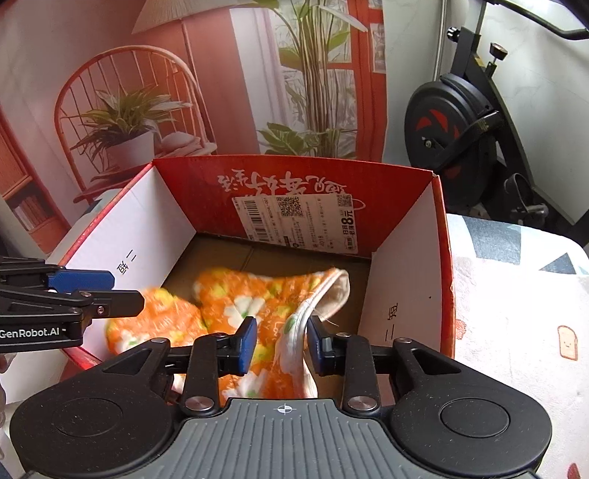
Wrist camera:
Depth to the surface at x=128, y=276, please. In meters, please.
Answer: 0.259
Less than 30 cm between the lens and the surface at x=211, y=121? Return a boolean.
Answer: False
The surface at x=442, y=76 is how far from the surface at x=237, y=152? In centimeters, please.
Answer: 72.0
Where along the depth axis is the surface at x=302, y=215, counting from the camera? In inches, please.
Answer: 11.1
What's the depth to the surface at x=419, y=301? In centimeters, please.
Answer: 15.9
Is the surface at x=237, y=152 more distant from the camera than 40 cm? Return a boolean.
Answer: True
